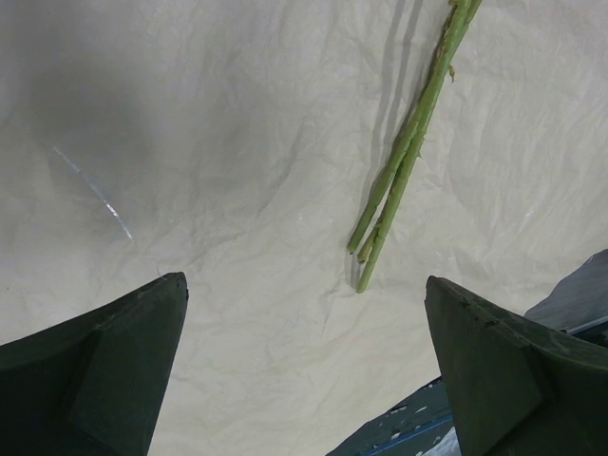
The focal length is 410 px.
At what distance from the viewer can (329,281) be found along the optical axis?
242 mm

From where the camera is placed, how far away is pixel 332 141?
0.199 meters

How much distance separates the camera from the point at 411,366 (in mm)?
331

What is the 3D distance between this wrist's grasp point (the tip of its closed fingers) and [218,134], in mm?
71

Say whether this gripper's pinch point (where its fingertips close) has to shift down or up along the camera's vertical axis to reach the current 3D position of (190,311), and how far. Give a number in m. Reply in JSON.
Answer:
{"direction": "down", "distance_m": 0.023}

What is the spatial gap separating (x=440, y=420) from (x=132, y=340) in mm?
383

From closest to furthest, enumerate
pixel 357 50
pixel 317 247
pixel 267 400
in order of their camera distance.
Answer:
pixel 357 50
pixel 317 247
pixel 267 400

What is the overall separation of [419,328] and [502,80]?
0.181 metres

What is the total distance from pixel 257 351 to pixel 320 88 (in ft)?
0.490

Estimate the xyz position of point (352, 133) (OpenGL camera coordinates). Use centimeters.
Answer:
(2.4, 4.7, -20.2)

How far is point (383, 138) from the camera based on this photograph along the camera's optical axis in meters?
0.212

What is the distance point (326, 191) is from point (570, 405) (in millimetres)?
157

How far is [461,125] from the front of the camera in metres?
0.235

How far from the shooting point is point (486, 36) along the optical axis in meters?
0.215

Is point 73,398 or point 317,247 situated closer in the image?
point 73,398

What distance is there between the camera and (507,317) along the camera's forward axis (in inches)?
3.84

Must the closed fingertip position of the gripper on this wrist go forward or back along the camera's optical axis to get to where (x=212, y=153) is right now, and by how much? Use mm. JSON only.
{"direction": "forward", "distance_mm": 24}

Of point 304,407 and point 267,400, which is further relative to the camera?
point 304,407

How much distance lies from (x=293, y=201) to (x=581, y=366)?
6.04 inches

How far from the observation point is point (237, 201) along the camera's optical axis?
0.621ft

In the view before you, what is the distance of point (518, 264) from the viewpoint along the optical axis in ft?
1.108

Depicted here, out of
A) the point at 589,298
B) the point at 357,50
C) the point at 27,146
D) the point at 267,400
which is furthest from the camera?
the point at 589,298

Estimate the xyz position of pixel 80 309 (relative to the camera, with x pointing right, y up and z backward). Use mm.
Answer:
(-96, -35, -176)

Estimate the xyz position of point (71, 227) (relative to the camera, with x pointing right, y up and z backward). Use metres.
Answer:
(-0.090, 0.000, -0.160)

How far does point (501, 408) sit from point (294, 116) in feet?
0.455

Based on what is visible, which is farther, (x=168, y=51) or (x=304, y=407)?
(x=304, y=407)

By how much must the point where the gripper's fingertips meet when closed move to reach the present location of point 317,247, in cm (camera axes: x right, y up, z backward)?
(0.8, 0.8, -7.6)
